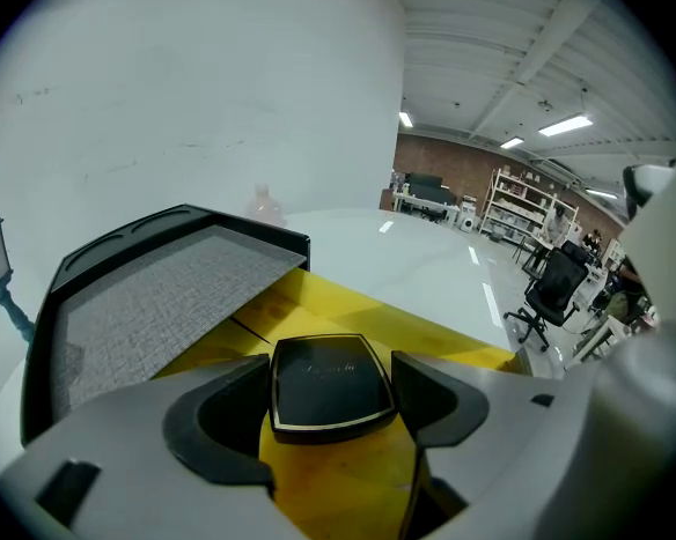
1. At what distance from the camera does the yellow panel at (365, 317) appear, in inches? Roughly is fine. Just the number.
5
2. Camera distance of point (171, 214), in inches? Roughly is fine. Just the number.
7
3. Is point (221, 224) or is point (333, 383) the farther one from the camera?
point (221, 224)
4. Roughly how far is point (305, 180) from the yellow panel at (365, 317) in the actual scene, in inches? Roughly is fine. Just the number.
21
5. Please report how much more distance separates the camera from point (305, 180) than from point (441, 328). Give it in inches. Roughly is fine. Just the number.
16
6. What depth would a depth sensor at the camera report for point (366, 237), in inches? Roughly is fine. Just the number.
14
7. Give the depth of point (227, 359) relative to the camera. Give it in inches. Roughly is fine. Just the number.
4
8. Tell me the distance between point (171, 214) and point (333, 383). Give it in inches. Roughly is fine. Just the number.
11
